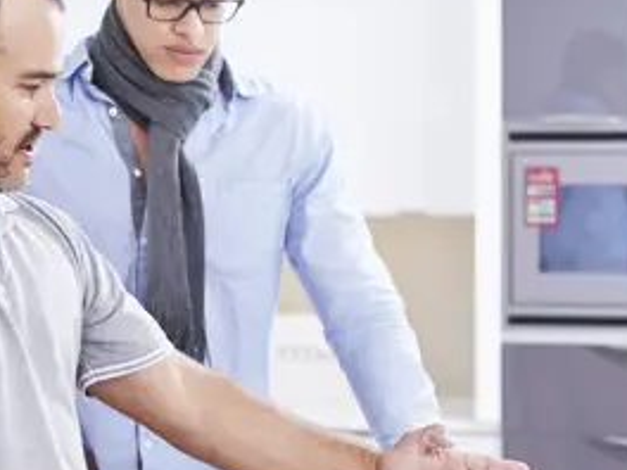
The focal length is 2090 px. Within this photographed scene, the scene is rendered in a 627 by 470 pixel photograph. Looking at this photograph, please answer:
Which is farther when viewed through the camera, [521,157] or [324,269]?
[521,157]

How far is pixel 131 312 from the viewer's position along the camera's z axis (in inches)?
92.1

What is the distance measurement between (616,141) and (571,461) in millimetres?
691

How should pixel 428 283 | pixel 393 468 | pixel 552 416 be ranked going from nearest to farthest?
pixel 393 468
pixel 552 416
pixel 428 283

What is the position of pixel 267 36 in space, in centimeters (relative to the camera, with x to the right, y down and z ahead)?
(-10, -45, 472)

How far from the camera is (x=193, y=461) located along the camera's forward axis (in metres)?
2.59

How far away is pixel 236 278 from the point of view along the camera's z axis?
8.77 feet

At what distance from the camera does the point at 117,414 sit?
2620 millimetres

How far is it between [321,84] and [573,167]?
0.62m

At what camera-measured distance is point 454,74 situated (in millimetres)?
4633

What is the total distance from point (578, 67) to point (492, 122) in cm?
22

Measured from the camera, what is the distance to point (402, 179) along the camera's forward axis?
15.2 ft

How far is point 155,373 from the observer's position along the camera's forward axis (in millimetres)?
2366

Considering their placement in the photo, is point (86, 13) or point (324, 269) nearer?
point (324, 269)

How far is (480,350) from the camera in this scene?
450 cm

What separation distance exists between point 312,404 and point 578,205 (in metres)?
0.78

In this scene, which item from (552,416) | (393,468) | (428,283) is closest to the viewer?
(393,468)

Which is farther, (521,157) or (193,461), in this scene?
(521,157)

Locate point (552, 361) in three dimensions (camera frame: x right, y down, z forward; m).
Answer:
(0.51, 0.27, 4.47)

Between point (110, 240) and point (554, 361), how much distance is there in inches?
80.1

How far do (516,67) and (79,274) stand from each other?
230cm

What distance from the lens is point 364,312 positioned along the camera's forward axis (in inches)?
107

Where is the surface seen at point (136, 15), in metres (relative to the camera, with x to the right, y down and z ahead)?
(-0.22, -0.27, 2.56)
